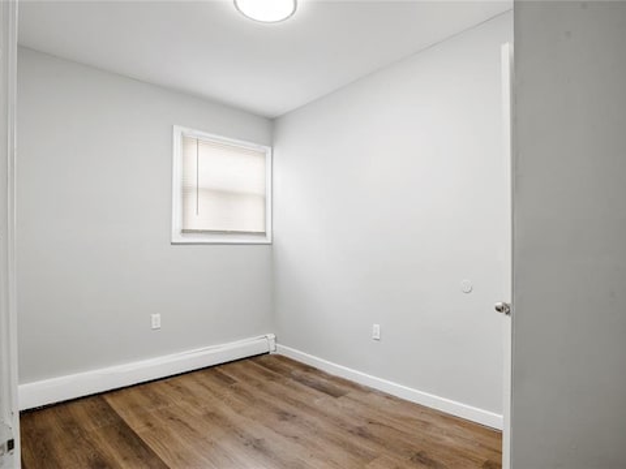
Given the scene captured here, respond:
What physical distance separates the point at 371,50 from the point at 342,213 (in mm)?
1243

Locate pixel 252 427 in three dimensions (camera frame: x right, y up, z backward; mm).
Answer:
(-352, -1158, -2153)

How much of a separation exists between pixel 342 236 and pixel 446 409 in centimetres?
150

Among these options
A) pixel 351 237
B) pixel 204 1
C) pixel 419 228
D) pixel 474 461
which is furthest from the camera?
pixel 351 237

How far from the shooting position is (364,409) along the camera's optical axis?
7.62 ft

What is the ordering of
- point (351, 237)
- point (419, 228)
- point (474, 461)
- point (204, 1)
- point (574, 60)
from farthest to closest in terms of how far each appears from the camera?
point (351, 237) > point (419, 228) > point (204, 1) > point (474, 461) > point (574, 60)

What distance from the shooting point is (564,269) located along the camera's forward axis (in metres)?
0.80

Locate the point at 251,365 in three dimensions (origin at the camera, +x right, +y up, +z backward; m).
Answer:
(-0.55, -1.20, -3.29)

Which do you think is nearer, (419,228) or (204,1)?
(204,1)

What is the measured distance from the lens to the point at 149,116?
10.1 feet

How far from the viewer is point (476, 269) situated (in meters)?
2.08

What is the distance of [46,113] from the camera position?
8.73 ft

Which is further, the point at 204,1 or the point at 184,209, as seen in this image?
the point at 184,209

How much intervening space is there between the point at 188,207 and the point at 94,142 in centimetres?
83

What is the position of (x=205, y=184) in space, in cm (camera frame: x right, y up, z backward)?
(-98, 46, -338)

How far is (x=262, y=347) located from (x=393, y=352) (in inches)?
59.9

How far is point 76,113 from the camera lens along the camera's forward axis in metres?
2.77

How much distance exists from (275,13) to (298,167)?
1559 mm

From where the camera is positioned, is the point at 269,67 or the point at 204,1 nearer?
the point at 204,1

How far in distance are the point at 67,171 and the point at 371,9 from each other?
93.4 inches

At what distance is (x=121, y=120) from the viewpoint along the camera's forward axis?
296 centimetres

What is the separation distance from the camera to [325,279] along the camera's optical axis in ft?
10.3

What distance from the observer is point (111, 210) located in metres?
2.91
